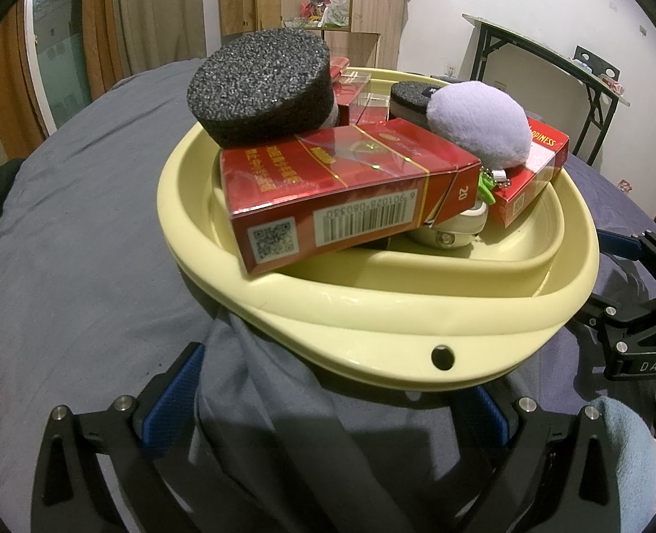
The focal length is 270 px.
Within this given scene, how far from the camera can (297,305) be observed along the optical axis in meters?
0.069

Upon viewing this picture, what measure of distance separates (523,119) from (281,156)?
0.120m

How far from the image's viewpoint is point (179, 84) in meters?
0.292

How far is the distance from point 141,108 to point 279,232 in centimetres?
35.6

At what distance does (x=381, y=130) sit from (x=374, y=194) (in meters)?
0.039

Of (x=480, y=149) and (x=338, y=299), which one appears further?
(x=480, y=149)

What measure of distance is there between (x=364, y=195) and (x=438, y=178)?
26mm

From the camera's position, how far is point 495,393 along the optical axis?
0.228 ft

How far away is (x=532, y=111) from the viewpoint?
4.156 ft

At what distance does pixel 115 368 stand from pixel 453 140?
177 millimetres

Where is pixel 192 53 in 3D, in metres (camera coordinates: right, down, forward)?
(-0.953, -1.506, 1.281)

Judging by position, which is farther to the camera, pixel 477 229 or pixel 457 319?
pixel 477 229

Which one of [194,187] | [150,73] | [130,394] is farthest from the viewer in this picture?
[150,73]

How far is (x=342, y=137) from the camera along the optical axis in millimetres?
85

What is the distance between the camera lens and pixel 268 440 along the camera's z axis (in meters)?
0.076

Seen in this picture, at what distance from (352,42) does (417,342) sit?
1.823m

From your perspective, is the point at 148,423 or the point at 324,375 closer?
the point at 148,423

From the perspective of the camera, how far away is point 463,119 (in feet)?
0.307

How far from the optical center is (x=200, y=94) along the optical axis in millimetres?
80

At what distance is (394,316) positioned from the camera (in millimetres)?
66

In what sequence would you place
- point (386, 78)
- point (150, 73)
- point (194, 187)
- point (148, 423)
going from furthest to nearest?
point (150, 73) > point (386, 78) > point (194, 187) > point (148, 423)

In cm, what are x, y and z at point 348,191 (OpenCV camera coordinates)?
(0.5, -1.9, 6.5)

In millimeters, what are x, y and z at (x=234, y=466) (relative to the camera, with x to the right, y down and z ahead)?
(-31, 68, 69)
